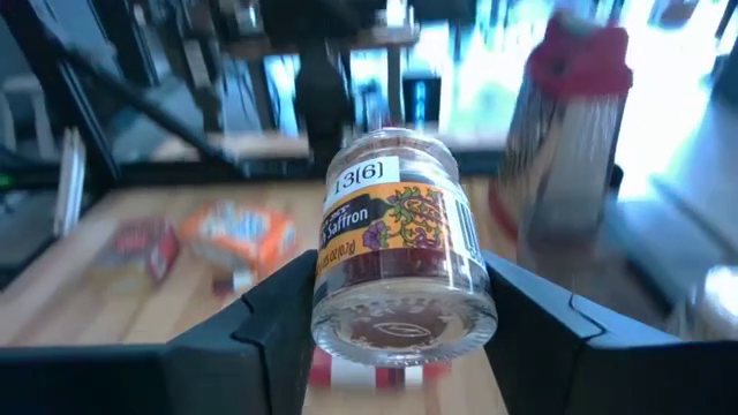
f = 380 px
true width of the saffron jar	3.5 centimetres
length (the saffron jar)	6.0 centimetres
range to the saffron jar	7.5 centimetres
